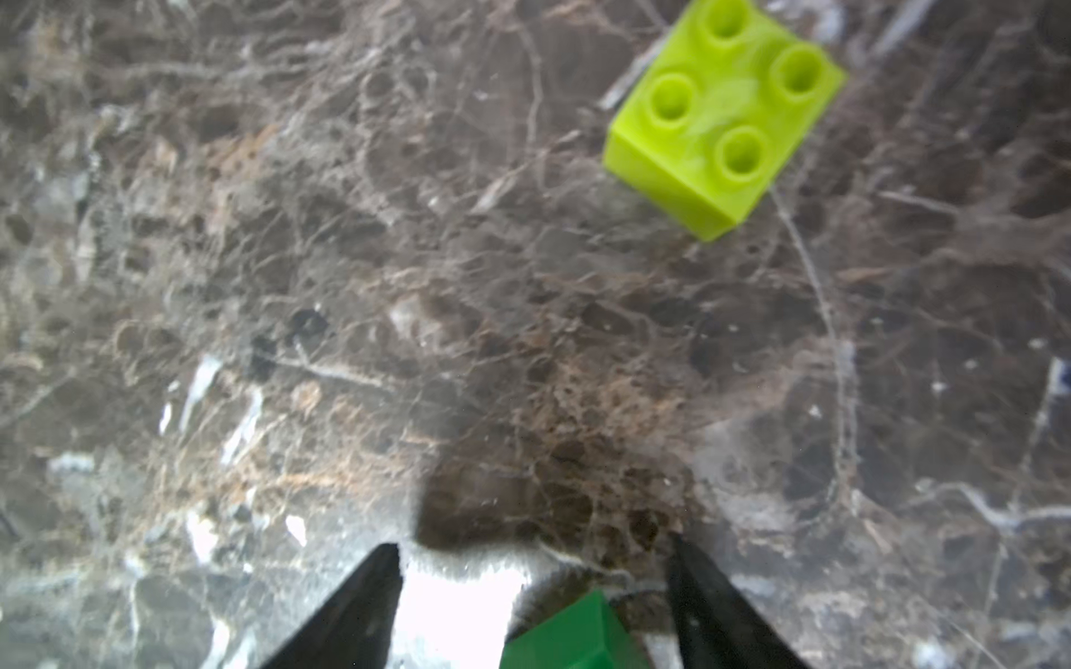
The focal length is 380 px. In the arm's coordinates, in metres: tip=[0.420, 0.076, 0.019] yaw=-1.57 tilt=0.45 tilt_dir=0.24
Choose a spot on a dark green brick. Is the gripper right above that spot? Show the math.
Dark green brick: pixel (574, 636)
Where the gripper would land: (535, 545)
Offset right in the image ~ 0.010 m
Offset up in the image ~ -0.015 m
Image right, in the arm's axes = (cos(yaw), sin(yaw)) = (cos(-1.57), sin(-1.57)) = (0.001, -1.000)
Image up, in the arm's axes = (-sin(yaw), cos(yaw)) = (1.000, 0.001)
Move = offset right * image right + offset up * image up = 0.010 * (0.001, -1.000) + (-0.015) * (1.000, 0.001) = (-0.015, -0.010) m
Target = tip + move = (0.420, 0.076) + (-0.015, -0.010) = (0.405, 0.066) m
Length of the move = sqrt((-0.015)**2 + (-0.010)**2) = 0.018 m
Lined up (within 0.02 m)? 0.018 < 0.02, so yes
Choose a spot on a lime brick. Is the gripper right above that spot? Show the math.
Lime brick: pixel (724, 116)
Where the gripper would land: (535, 545)
Offset right in the image ~ 0.038 m
Offset up in the image ~ 0.092 m
Image right, in the arm's axes = (cos(yaw), sin(yaw)) = (cos(-1.57), sin(-1.57)) = (0.001, -1.000)
Image up, in the arm's axes = (-sin(yaw), cos(yaw)) = (1.000, 0.001)
Move = offset right * image right + offset up * image up = 0.038 * (0.001, -1.000) + 0.092 * (1.000, 0.001) = (0.092, -0.038) m
Target = tip + move = (0.420, 0.076) + (0.092, -0.038) = (0.512, 0.038) m
Length of the move = sqrt(0.092**2 + (-0.038)**2) = 0.100 m
Lined up (within 0.02 m)? 0.100 >= 0.02, so no
